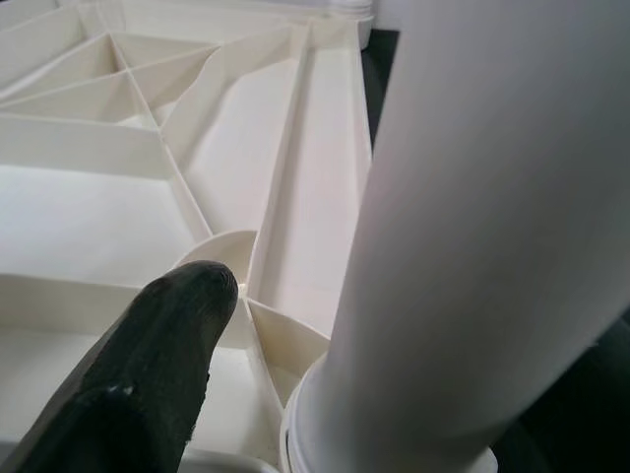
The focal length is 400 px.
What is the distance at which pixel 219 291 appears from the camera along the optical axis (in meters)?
0.083

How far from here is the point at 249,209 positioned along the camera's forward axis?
0.211 m

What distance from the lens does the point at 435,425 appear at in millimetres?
60

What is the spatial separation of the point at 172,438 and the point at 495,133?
0.062 metres

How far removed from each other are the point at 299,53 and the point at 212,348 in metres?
0.373

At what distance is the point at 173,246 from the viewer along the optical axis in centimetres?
18.0

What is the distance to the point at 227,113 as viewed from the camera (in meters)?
0.302

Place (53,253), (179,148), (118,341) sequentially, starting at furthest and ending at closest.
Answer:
(179,148) > (53,253) > (118,341)

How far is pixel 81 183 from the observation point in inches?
8.44

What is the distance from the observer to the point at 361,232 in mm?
60

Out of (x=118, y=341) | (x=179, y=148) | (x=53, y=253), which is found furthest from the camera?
(x=179, y=148)

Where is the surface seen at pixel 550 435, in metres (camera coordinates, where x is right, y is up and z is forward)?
(0.035, -0.031, 0.060)

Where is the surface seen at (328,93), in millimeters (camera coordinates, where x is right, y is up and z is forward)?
(9, 115, 329)

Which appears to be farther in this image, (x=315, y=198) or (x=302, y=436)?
(x=315, y=198)

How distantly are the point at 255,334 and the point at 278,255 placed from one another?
0.054 meters

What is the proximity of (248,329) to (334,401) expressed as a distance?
0.073 meters

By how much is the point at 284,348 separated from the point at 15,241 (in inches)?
5.18

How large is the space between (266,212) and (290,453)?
12.7 centimetres

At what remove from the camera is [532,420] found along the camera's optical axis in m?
0.062

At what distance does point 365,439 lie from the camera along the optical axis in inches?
2.56

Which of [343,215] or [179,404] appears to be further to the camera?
[343,215]

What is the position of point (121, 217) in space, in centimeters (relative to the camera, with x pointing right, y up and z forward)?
(-9.7, 0.7, 19.6)

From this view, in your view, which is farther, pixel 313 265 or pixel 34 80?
pixel 34 80
